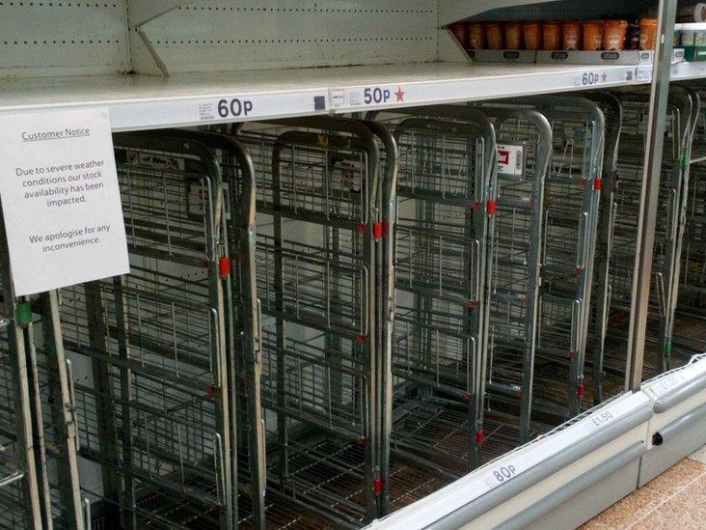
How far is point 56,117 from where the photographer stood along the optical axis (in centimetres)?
131

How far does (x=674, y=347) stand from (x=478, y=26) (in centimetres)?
187

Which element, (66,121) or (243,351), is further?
(243,351)

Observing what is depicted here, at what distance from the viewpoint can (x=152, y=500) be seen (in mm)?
2807

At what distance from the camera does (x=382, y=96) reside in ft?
6.23

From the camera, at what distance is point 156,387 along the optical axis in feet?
9.23

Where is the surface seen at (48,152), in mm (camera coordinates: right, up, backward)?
(-479, 178, -1304)

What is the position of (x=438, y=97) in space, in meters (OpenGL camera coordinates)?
(0.21, 0.41, -2.02)

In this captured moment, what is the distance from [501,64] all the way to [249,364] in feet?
4.94

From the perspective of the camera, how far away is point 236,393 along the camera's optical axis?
7.91ft

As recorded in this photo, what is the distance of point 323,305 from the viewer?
256cm

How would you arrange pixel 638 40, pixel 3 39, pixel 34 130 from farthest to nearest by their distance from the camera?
1. pixel 638 40
2. pixel 3 39
3. pixel 34 130

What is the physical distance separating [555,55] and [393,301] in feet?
3.76

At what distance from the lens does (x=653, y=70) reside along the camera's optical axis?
8.77 feet

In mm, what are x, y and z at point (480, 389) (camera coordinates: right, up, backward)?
(410, -399, -2627)

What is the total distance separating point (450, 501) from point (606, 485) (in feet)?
2.94

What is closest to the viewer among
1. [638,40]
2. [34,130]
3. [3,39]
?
[34,130]

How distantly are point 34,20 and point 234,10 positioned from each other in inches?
25.7

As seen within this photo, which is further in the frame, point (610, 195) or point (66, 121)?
point (610, 195)

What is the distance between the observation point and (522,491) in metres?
2.42

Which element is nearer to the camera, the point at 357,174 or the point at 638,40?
the point at 357,174

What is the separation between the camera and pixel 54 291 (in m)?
1.59

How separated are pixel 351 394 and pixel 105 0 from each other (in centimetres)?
159
